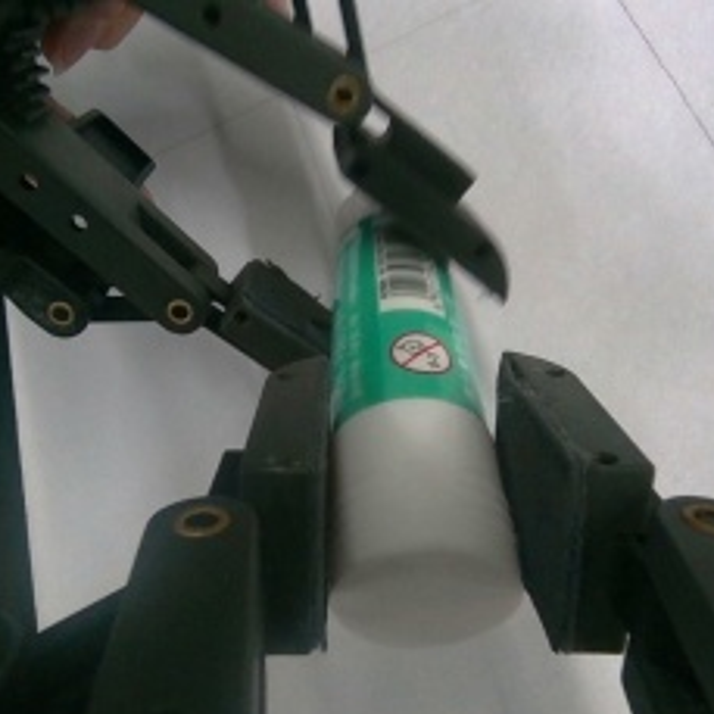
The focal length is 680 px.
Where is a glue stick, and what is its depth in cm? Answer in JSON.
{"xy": [425, 578], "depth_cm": 7.3}
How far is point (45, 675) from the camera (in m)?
0.06
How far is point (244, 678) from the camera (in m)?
0.05
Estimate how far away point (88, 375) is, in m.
0.19
